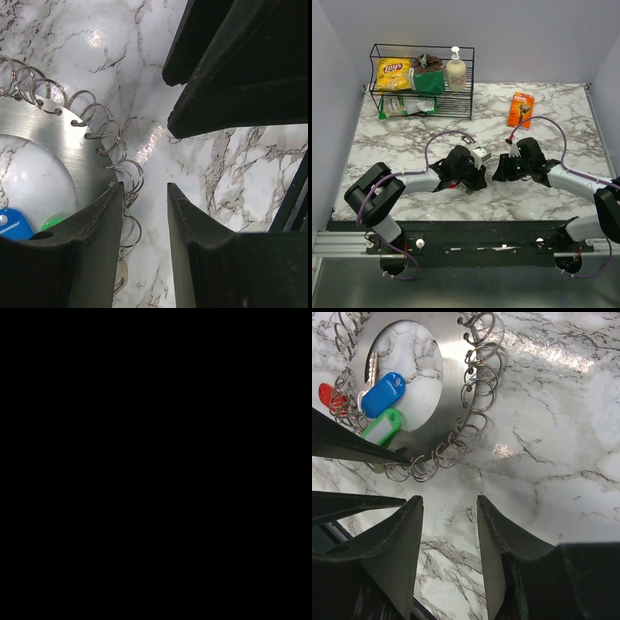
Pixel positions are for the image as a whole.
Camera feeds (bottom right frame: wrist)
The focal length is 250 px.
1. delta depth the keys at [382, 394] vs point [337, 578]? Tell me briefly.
163 millimetres.
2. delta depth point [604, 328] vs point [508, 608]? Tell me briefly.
66 millimetres.
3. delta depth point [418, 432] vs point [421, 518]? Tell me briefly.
65 millimetres.
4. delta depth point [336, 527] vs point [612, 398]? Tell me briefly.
171 millimetres.
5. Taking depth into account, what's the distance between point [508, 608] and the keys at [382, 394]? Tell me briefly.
About 192 millimetres apart.
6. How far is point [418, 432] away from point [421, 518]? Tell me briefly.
Looks like 87 millimetres.
